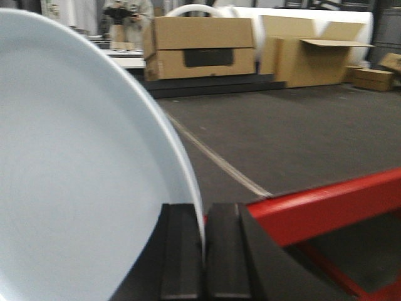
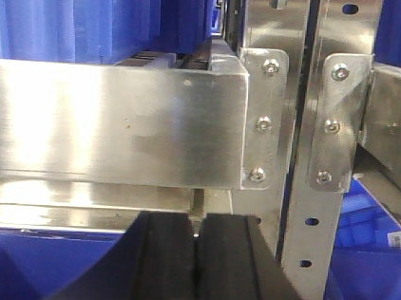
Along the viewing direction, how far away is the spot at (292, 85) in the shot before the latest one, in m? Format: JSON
{"answer_m": 1.77}
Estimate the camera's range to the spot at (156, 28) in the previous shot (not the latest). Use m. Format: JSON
{"answer_m": 1.39}
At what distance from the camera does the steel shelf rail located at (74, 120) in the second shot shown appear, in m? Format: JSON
{"answer_m": 0.26}
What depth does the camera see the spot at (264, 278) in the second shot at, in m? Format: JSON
{"answer_m": 0.09}
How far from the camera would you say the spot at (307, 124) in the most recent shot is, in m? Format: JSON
{"answer_m": 0.41}
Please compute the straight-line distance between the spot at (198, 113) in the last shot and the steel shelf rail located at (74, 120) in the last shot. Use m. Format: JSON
{"answer_m": 0.07}
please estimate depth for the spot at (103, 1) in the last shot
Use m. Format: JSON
{"answer_m": 0.34}
